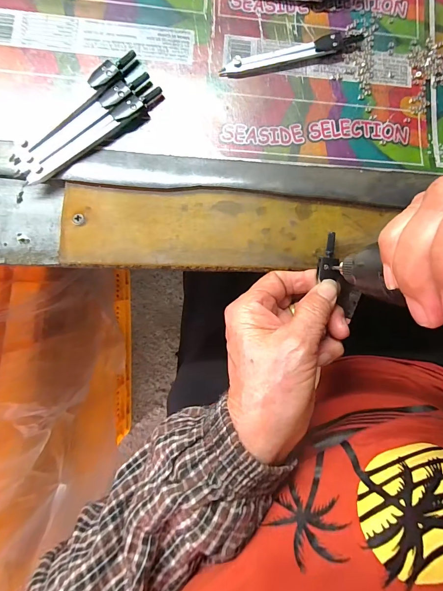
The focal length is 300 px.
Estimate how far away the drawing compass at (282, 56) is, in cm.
23.8
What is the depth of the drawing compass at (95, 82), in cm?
22.0
